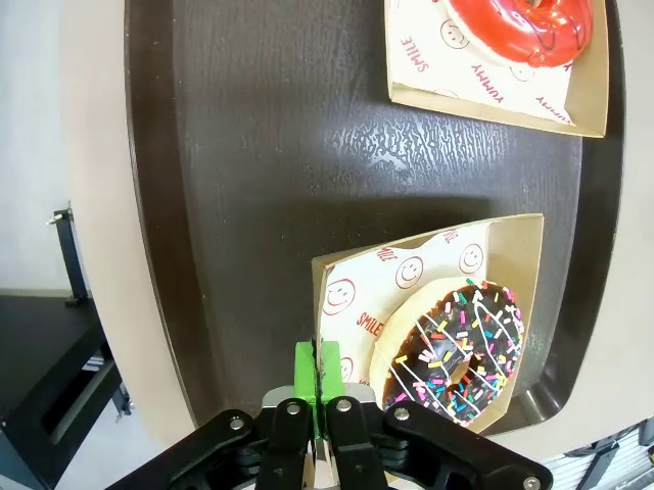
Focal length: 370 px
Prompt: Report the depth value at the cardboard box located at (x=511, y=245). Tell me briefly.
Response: 19.3 cm from the camera.

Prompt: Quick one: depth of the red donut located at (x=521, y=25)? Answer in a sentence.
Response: Its depth is about 13.7 cm.

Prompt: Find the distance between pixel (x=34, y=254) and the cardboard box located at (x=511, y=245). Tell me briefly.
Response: ~148.4 cm

